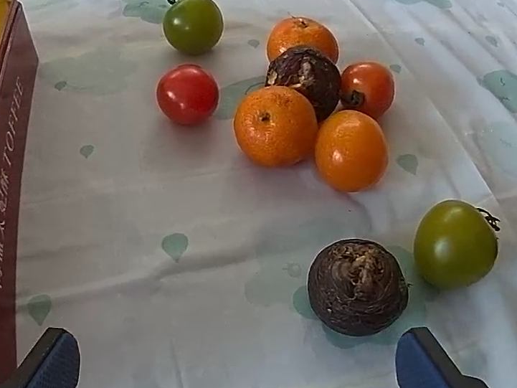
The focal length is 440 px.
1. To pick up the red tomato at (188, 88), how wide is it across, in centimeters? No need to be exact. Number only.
3
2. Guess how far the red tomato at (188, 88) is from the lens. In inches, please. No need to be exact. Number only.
8
